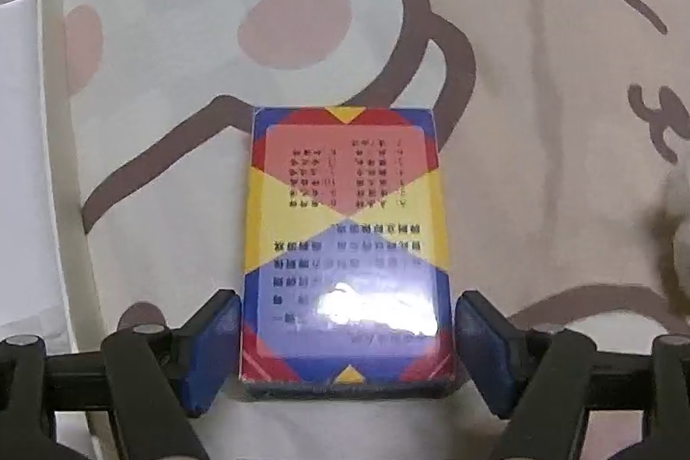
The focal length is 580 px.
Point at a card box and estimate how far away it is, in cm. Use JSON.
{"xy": [345, 246], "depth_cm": 15.6}
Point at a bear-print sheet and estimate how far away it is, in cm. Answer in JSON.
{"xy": [545, 5], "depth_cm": 23.2}
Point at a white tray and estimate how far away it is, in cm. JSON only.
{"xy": [54, 98], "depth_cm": 18.1}
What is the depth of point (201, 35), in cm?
22.3
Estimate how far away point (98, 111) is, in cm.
20.7
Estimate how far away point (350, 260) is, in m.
0.15
